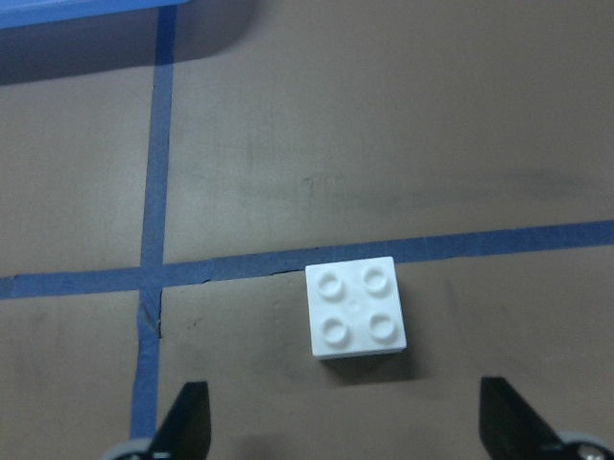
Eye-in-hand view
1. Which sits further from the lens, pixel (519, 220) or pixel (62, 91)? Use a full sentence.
Of the pair pixel (62, 91) and pixel (519, 220), the one farther out is pixel (62, 91).
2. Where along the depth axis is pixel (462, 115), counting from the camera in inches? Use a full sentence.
Measured from the camera, pixel (462, 115) is 7.7 inches away.
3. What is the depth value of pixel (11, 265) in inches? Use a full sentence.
Pixel (11, 265) sits 7.7 inches from the camera.
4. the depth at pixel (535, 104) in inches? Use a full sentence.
In camera coordinates, pixel (535, 104) has a depth of 7.6 inches.
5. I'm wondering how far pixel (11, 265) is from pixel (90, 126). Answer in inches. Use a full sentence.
The real-world distance between pixel (90, 126) and pixel (11, 265) is approximately 2.9 inches.
